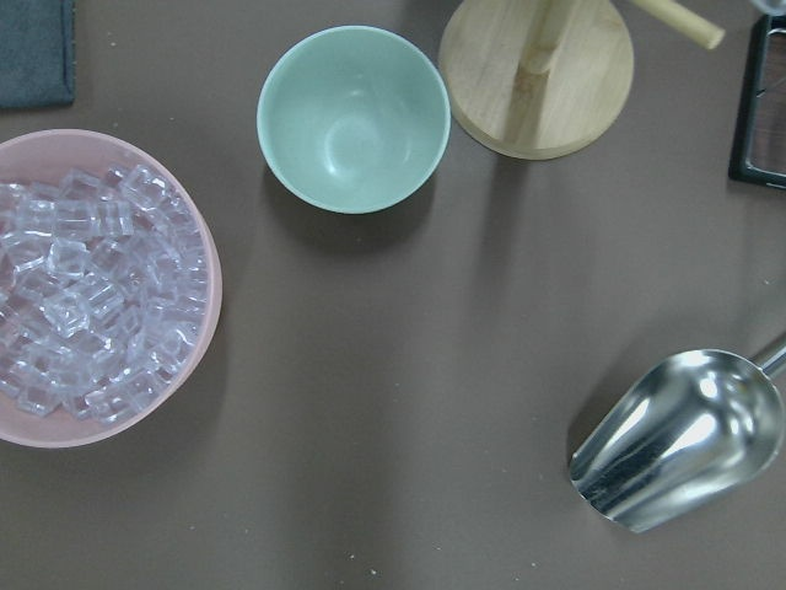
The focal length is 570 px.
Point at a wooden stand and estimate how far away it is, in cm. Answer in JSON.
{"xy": [537, 74], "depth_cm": 43.5}
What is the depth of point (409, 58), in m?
0.403
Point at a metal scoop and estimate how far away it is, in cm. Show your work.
Pixel: (676, 435)
Edge pixels: (656, 366), (723, 493)
Size in the image = sqrt((723 - 656)^2 + (493 - 366)^2) = 144 px
Actual size: about 9.8 cm
Depth = focal length * actual size / size in the image = 570 * 9.8 / 144 = 38.8 cm
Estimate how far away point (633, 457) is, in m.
0.400
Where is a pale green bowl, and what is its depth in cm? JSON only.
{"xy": [353, 117], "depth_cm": 44.3}
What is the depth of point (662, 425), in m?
0.398
